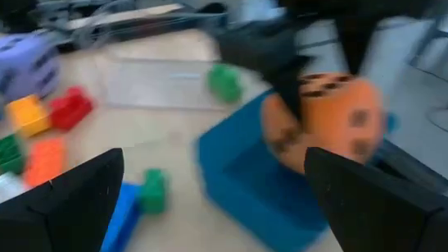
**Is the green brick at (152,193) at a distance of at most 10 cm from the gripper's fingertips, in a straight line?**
No

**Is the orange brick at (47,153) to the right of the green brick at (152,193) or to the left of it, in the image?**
Left

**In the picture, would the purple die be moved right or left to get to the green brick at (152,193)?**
Right

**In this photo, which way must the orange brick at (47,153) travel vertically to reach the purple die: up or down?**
Up

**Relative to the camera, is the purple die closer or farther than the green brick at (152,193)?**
Farther

